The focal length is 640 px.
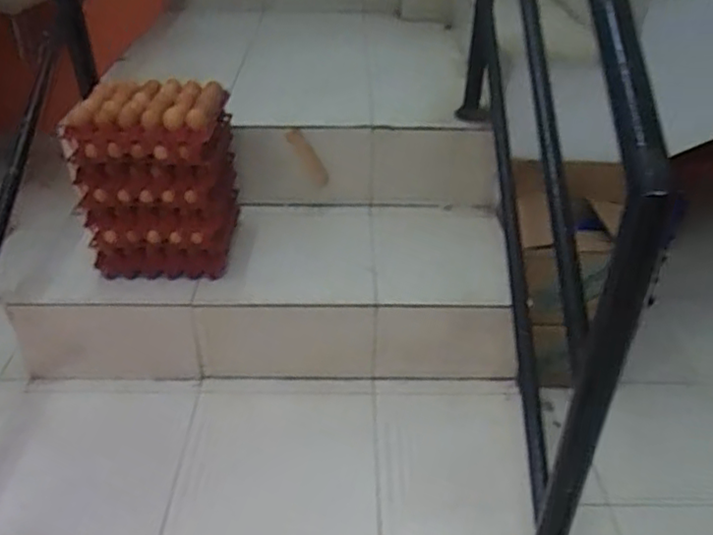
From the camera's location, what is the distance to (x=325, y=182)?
5.987 feet

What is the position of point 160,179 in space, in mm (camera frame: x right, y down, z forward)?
(-399, -180, 1312)

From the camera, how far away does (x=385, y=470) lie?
1286mm

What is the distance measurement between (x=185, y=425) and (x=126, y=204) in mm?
487

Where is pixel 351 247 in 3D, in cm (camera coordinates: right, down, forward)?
(-1.2, -4.9, 155.9)

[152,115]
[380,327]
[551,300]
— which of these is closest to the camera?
[152,115]

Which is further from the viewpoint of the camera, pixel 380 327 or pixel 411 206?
pixel 411 206

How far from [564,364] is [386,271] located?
0.571 metres

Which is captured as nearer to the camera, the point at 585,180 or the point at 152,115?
the point at 152,115

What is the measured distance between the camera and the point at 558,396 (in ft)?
5.476

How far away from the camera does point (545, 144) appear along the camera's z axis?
3.315 feet

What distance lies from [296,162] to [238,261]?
489 mm

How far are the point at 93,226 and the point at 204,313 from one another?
0.299m

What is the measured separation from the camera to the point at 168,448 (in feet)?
4.355

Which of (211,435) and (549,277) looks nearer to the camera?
(211,435)

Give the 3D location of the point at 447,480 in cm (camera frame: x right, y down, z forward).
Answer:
(18.1, 42.2, 127.5)

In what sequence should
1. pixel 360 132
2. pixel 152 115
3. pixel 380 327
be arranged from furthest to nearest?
pixel 360 132 > pixel 380 327 > pixel 152 115

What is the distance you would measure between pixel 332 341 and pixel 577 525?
2.200 ft

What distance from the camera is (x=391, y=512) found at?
120.2cm

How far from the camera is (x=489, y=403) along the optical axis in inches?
55.62

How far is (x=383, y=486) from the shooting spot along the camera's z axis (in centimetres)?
126.0

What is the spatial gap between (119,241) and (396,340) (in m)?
0.643

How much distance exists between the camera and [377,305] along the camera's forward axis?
1.372 metres
